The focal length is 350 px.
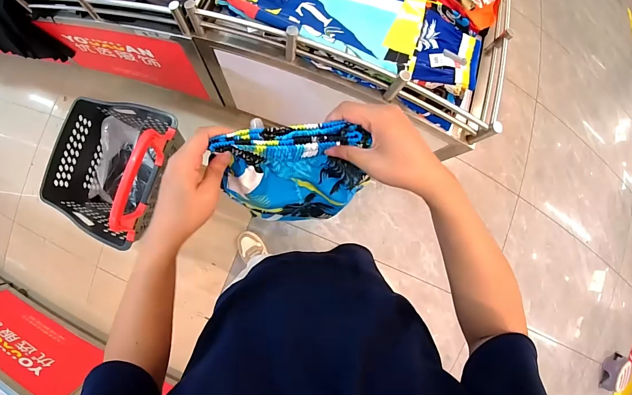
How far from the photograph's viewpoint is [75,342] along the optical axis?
110.2 cm

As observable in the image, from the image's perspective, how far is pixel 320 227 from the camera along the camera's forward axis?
4.678 ft

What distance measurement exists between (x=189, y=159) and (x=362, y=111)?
181mm

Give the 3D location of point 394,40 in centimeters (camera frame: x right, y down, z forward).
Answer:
(19.1, -36.7, 74.2)

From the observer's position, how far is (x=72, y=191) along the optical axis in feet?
3.395

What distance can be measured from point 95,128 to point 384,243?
1.243m

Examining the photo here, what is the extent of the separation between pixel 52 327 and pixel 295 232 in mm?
1149

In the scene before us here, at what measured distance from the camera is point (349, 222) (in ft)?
4.762

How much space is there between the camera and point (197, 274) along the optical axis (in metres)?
1.368

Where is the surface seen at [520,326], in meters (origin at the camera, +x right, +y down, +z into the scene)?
(0.259, 0.145, 0.354)

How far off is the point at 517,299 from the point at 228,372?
0.339 meters

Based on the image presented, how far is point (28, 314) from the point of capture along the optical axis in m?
1.065

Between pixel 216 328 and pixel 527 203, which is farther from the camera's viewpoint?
pixel 527 203

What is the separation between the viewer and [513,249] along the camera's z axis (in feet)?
5.104

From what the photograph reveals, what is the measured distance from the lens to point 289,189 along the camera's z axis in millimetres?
454

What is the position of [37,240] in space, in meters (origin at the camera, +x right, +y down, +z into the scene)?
(-1.337, 0.172, 1.283)

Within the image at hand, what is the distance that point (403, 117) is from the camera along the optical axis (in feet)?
1.116

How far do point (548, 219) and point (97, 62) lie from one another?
7.208ft

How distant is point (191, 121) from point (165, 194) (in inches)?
54.16
